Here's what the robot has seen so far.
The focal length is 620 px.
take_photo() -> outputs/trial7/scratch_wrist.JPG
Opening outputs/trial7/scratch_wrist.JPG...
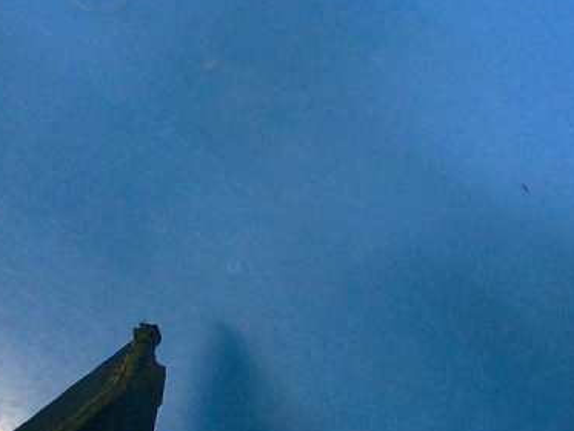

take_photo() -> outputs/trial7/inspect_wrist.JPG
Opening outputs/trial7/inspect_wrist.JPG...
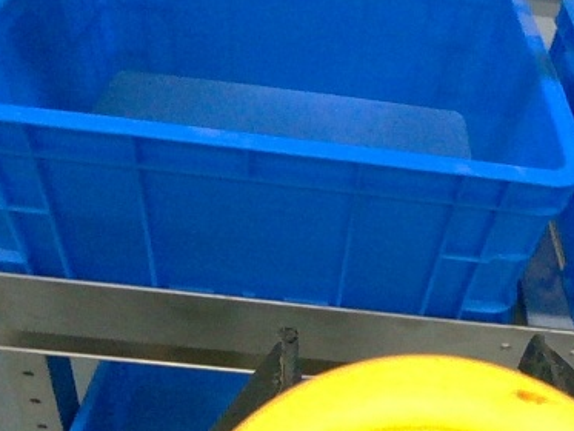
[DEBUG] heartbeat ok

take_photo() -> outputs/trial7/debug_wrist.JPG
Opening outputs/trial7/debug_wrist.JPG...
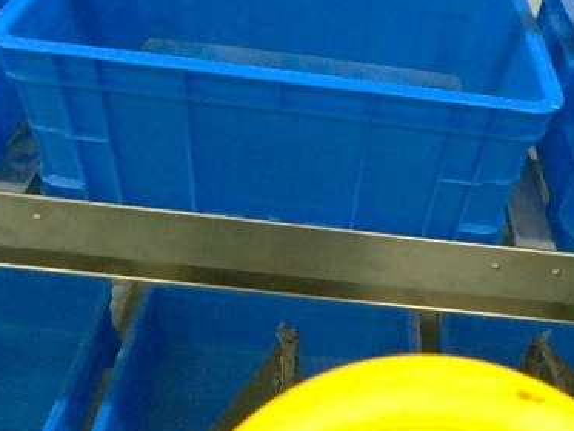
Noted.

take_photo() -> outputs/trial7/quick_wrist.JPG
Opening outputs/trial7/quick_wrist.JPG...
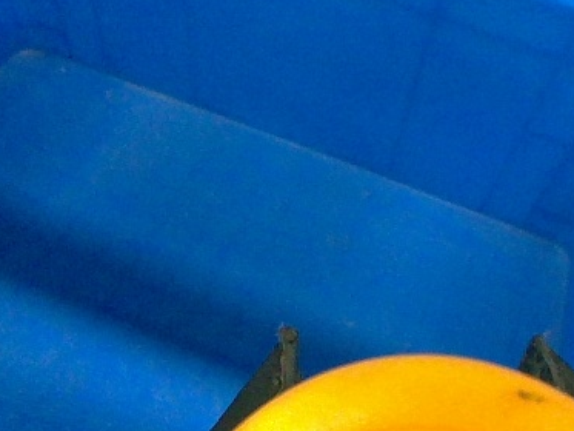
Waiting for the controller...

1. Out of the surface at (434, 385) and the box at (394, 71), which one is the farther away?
box at (394, 71)
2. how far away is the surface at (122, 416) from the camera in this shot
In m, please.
0.301
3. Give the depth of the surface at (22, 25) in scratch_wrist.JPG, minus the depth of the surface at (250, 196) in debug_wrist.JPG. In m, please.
-0.389
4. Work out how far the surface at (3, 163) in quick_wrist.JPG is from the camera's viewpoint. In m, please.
0.384
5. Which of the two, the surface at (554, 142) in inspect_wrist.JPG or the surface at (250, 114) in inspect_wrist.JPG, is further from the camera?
surface at (250, 114) in inspect_wrist.JPG
